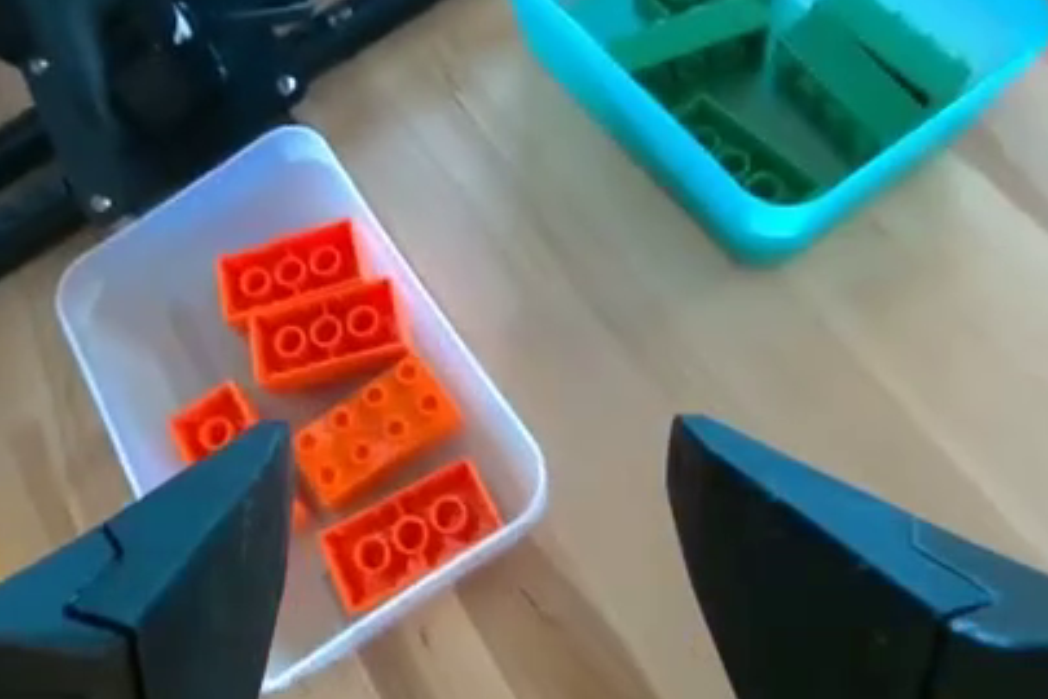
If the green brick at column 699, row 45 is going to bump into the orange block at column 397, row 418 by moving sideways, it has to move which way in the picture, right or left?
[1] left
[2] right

1

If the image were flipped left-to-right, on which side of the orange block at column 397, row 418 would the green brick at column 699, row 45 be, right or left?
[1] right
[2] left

2

